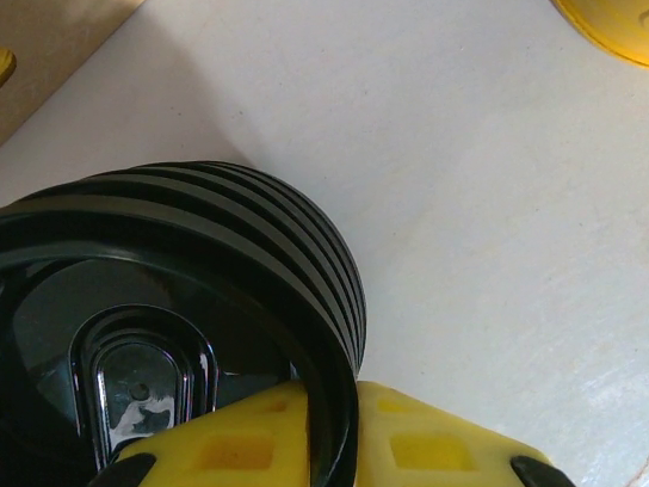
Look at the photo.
Quick one: depth of the point at (72, 174), in cm? A rough figure will do.
16 cm
Estimate how far from the lens the point at (431, 176) is. [cm] A rough figure will do.
14 cm
Distance from the point at (638, 265) to the point at (266, 82), in cm? A rough figure will do.
13 cm
What depth would a depth sensor at the camera report for the point at (524, 228), in cm? A rough figure will do.
14 cm
What's the camera's distance to the point at (523, 232), in cm? A rough figure will do.
14 cm
Tell me the distance from the viewpoint to the point at (181, 5). [cm] A rough figure will do.
14 cm
Tell me the distance from the camera to the point at (266, 82). [cm] A rough figure will do.
14 cm
